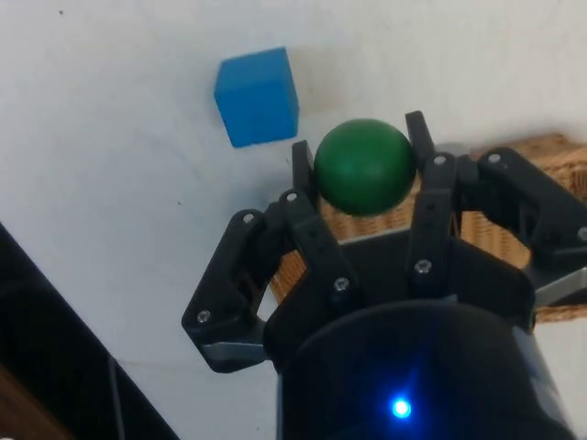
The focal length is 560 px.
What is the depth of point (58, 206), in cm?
52.4
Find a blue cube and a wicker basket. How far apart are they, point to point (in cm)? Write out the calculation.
Blue cube: at (257, 95), depth ≈ 38.3 cm
Wicker basket: at (542, 155), depth ≈ 41.0 cm
Gap across the image ≈ 21.0 cm
Depth gap = 41.0 - 38.3 = 2.7 cm
Distance = √(gap across the image² + depth gap²) = √(21.0² + 2.7²) = 21.2 cm
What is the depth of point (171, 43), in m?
0.414
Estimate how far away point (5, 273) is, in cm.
115.5
